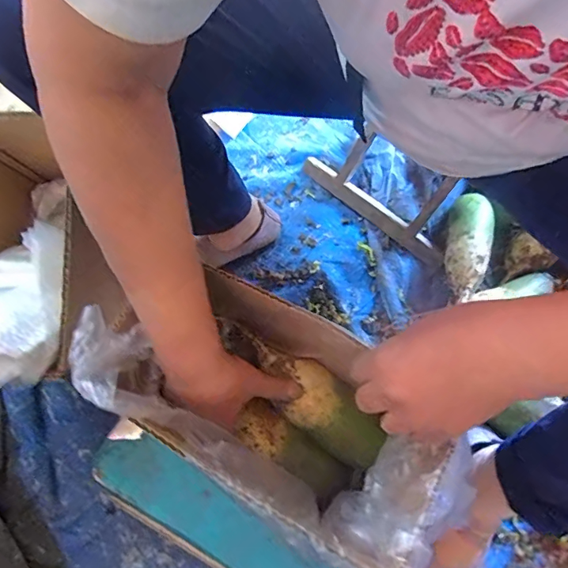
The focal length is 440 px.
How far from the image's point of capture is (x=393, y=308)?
672mm

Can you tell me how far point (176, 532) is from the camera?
52.0 centimetres

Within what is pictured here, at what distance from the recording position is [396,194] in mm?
724

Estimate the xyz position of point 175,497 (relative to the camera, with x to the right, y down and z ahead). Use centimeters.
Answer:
(-13.1, 25.6, 53.3)

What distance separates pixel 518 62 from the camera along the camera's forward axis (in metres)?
0.23

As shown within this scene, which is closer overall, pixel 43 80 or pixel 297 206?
pixel 43 80

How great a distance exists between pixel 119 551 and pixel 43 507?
11.7cm

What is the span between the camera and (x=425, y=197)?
727 mm

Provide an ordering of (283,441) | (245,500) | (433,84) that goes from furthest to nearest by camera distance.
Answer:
1. (283,441)
2. (245,500)
3. (433,84)

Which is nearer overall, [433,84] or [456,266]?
[433,84]

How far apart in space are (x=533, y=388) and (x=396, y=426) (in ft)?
0.30

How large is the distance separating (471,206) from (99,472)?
613mm

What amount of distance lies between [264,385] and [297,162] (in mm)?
460

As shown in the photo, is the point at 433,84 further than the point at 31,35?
Yes

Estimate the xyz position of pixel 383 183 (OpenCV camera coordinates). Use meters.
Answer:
(0.163, -0.166, 0.729)

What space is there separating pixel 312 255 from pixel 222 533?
0.41 metres

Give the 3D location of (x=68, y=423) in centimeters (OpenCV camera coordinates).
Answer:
(-30.2, 19.6, 62.2)

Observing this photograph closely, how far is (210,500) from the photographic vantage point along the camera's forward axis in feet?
1.77

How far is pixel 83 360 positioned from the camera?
0.30m

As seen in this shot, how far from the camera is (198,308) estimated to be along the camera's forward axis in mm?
323

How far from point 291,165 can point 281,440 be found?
0.47 m

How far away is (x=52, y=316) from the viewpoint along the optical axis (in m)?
0.41

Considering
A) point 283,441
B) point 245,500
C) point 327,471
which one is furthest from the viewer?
point 327,471
